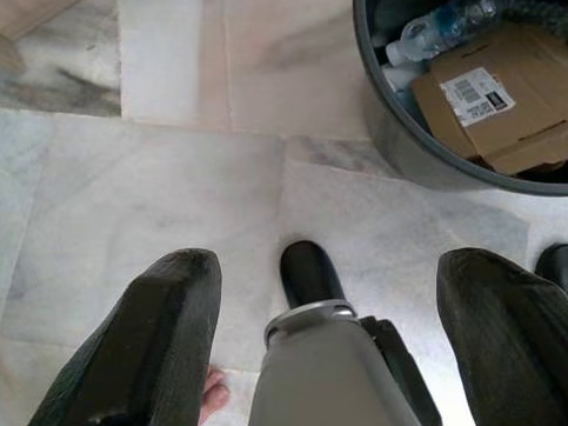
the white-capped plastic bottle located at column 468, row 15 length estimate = 140 millimeters
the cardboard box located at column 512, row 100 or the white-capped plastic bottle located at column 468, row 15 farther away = the white-capped plastic bottle
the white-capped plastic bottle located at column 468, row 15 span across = 47 millimeters
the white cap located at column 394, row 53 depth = 614 millimeters
